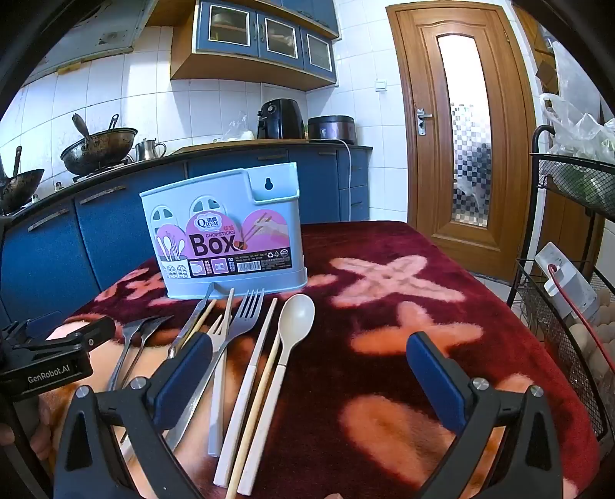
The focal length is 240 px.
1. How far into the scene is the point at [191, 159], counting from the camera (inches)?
around 24.9 inches
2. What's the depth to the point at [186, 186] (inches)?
around 8.4 inches
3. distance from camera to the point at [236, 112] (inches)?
around 46.0 inches
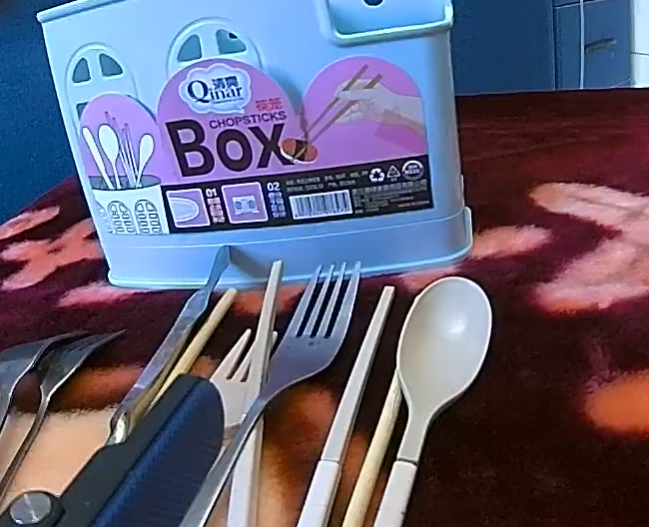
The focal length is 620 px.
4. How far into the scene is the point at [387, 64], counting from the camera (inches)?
around 9.0 inches
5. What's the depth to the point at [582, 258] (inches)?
around 9.5 inches
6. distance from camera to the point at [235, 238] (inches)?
around 10.9 inches
